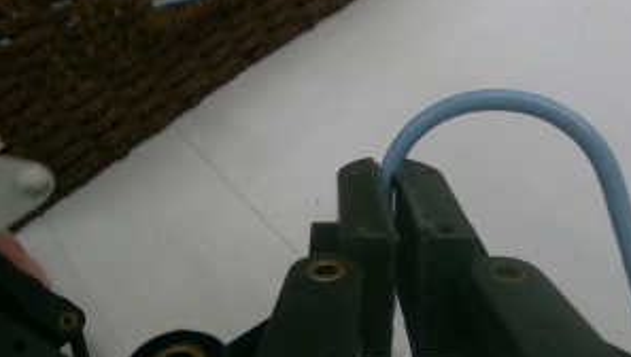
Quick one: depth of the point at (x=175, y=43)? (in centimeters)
It's about 27.4 cm away.

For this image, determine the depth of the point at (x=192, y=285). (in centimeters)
About 23.5 cm from the camera.

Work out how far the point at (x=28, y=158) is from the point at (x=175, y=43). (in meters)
Estimated: 0.101 m.

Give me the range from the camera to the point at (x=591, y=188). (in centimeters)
That's 22.2 cm.

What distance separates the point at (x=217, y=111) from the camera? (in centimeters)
Somewhere near 29.8 cm.

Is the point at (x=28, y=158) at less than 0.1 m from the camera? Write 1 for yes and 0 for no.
0

